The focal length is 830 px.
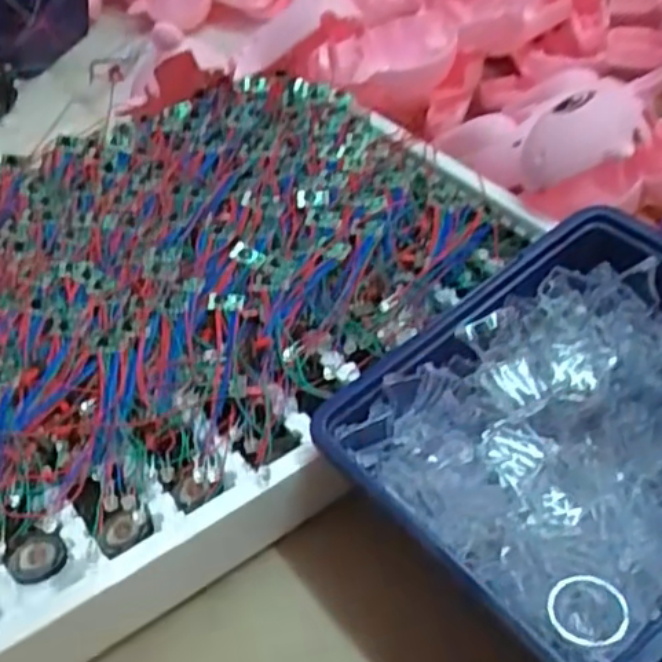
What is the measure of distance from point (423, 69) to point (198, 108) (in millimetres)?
135

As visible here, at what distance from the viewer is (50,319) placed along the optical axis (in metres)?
0.379

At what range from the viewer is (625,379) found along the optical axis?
326mm

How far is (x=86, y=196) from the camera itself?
17.38 inches

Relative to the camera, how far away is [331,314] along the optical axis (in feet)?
1.234

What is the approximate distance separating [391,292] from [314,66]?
0.921ft

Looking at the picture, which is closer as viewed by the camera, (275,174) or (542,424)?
(542,424)

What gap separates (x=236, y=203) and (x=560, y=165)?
0.162m

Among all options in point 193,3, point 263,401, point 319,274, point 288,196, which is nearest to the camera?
point 263,401

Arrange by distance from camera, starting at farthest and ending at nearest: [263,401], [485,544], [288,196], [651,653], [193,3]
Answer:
1. [193,3]
2. [288,196]
3. [263,401]
4. [485,544]
5. [651,653]

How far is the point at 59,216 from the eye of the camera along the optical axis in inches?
16.96

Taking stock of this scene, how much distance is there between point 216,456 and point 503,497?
11.4cm

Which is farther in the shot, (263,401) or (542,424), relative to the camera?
(263,401)

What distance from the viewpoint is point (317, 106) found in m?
0.498

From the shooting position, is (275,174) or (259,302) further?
(275,174)

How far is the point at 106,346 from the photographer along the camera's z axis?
36.3 cm

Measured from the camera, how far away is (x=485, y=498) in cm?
29.7

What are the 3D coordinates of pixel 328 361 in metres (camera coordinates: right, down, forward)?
(-0.001, 0.013, 0.366)

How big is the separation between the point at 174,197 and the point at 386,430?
0.187 meters

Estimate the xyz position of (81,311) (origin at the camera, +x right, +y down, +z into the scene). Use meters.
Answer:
(-0.116, -0.009, 0.383)

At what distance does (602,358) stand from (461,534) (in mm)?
96

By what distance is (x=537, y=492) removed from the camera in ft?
0.992

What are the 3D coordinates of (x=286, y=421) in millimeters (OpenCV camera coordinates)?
(-19, 38, 347)
